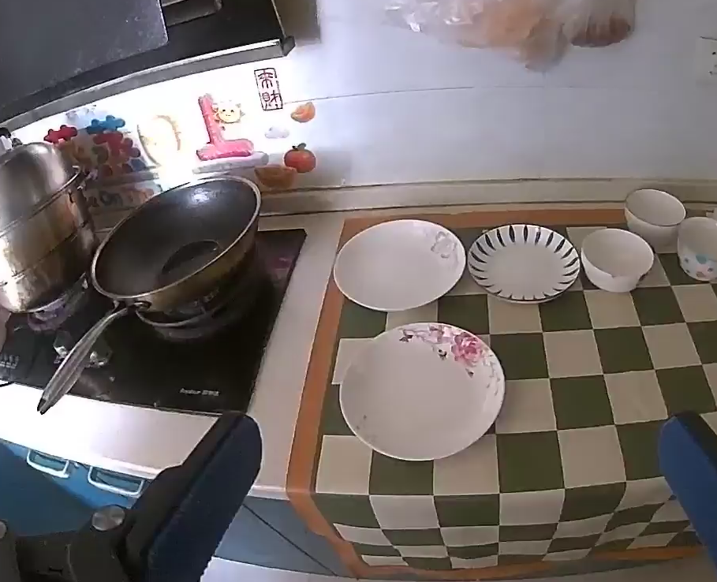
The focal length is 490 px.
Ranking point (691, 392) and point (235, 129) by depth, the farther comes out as point (235, 129).
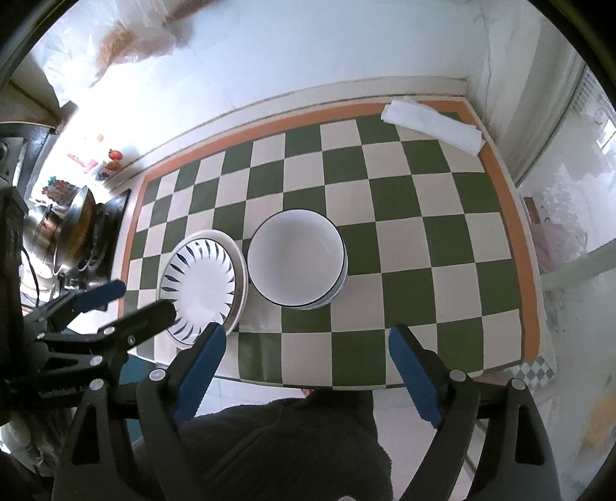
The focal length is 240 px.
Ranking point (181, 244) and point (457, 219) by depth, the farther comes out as point (181, 244).
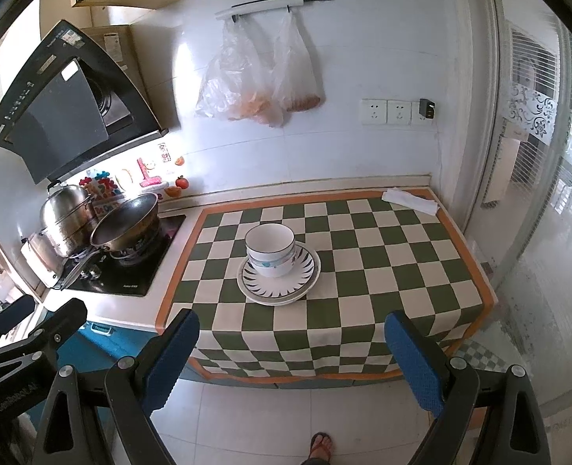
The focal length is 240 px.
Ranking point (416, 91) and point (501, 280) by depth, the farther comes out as point (416, 91).
